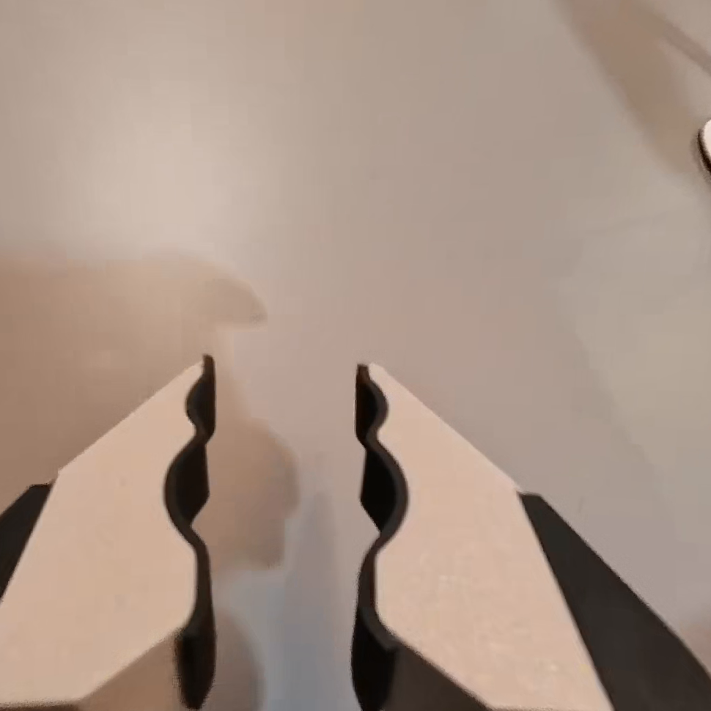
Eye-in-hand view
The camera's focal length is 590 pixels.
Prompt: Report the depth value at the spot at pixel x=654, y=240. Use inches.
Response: 11.9 in.

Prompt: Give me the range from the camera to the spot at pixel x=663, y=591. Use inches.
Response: 8.1 in.

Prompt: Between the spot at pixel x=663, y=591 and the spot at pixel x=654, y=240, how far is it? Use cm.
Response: 16.6 cm.

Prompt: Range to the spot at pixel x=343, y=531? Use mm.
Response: 164 mm.

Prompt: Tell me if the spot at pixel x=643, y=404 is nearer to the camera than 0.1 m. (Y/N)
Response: N.

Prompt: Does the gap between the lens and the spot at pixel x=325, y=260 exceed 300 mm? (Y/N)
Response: N.

